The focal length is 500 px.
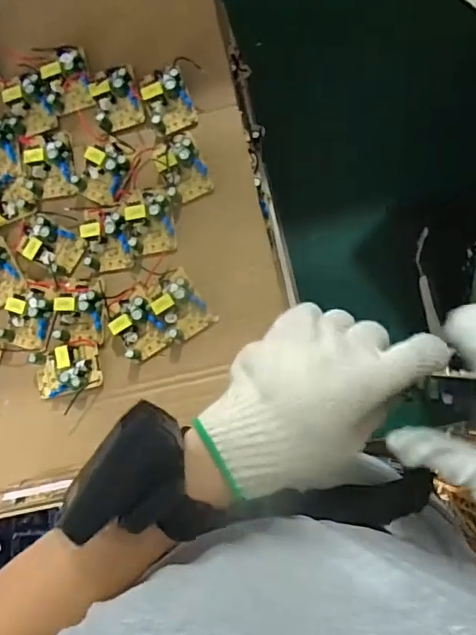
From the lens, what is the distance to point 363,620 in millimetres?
204

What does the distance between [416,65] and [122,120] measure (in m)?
0.27

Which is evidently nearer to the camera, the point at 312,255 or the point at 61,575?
the point at 61,575

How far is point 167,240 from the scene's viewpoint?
15.51 inches

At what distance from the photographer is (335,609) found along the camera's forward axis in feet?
0.69

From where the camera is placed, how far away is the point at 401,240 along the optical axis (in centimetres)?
48.1

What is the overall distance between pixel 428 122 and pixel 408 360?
299mm

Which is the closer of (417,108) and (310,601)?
(310,601)

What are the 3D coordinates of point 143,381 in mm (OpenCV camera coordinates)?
(-72, 49, 388)

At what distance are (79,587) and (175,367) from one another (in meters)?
0.17

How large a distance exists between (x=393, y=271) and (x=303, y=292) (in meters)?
0.09

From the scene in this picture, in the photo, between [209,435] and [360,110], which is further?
[360,110]

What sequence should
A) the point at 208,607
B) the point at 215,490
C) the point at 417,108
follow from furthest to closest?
1. the point at 417,108
2. the point at 215,490
3. the point at 208,607

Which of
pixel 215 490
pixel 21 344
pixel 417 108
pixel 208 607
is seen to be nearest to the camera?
pixel 208 607

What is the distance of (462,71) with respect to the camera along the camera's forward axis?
45.3cm

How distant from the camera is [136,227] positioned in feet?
1.29

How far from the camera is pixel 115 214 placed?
38.7 centimetres

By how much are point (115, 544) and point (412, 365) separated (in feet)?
0.61

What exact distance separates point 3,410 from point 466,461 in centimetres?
33.3

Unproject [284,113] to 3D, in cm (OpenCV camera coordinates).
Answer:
(4.5, -19.5, 48.7)

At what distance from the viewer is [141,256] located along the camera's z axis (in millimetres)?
395

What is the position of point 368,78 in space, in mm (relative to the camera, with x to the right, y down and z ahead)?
(122, -224, 476)

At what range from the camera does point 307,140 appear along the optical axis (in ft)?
1.64
